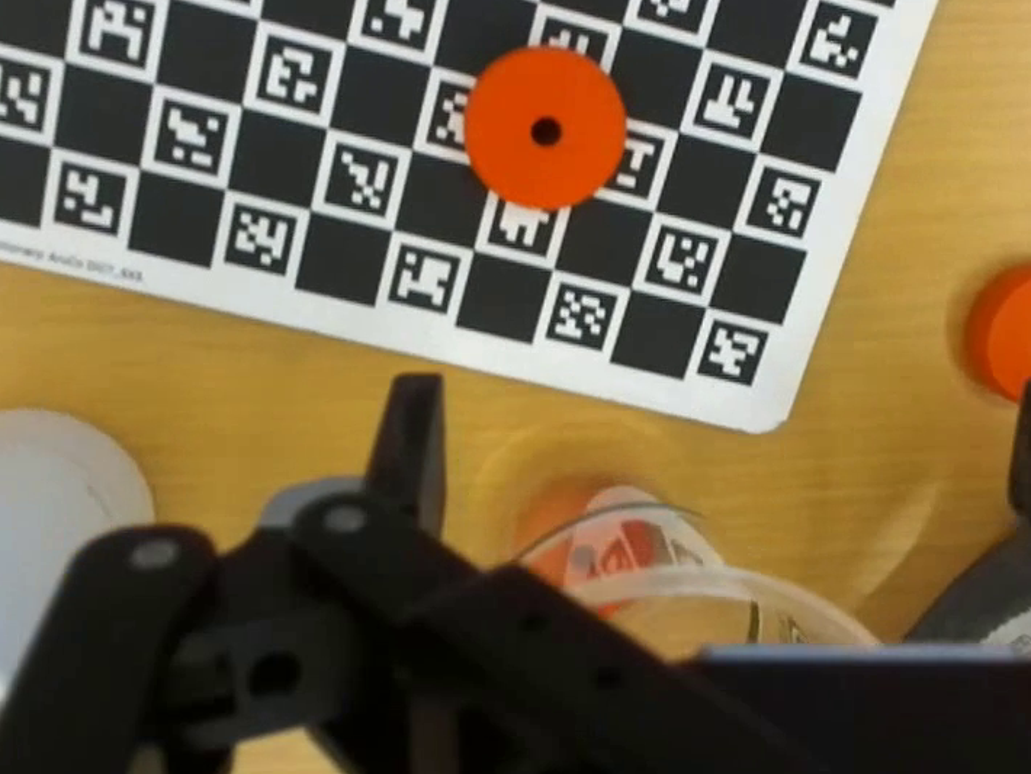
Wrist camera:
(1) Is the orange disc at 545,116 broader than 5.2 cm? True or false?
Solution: False.
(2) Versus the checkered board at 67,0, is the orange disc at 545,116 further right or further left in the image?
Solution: Right.
